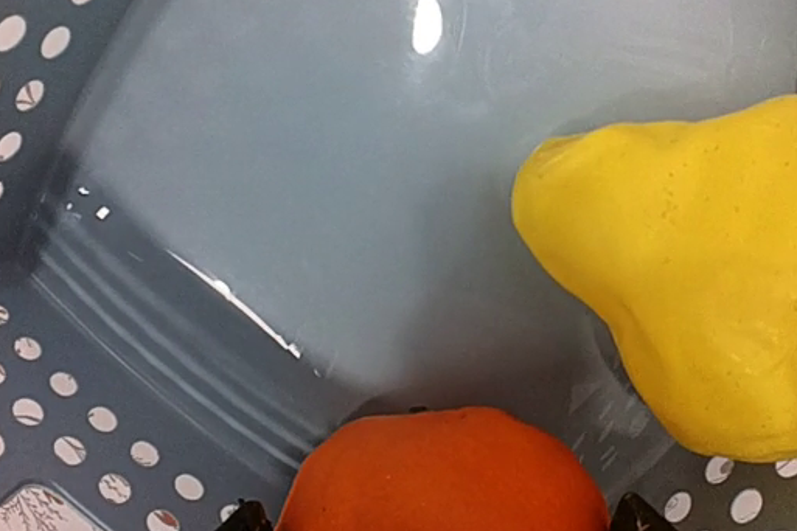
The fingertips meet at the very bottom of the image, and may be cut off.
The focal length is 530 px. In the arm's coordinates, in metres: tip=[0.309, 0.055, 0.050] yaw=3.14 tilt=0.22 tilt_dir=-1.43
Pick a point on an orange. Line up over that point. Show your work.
Orange: at (455, 519)
Going straight down, the gripper lands at: (439, 526)
Offset right in the picture ≈ 0.003 m
Offset up in the picture ≈ 0.010 m
Picture right, in the arm's axes = (cos(yaw), sin(yaw)) = (cos(3.14), sin(3.14)) = (-1.000, 0.002)
Picture up, in the arm's axes = (-sin(yaw), cos(yaw)) = (-0.002, -1.000)
Move = offset right × picture right + offset up × picture up = 0.003 × (-1.000, 0.002) + 0.010 × (-0.002, -1.000) = (-0.003, -0.010) m
New position = tip + move = (0.309, 0.055) + (-0.003, -0.010) = (0.306, 0.045) m
Distance to move = √((-0.003)² + (-0.010)²) = 0.010 m
Lined up before moving (within 0.02 m)? 0.010 < 0.02, so yes
